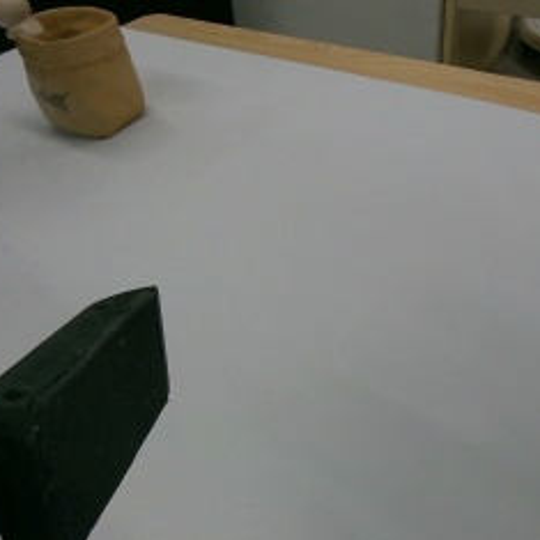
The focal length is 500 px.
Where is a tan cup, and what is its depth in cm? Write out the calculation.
Pixel: (83, 79)
Edges: (32, 89), (129, 55)
Apparent span = √((129 - 32)² + (89 - 55)²) = 103 px
Actual span ≈ 7.8 cm
Distance from the camera = focal length × actual span / apparent span = 500 × 7.8 / 103 = 37.9 cm
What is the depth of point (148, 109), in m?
0.426
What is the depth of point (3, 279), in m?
0.285
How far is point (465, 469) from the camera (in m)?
0.191
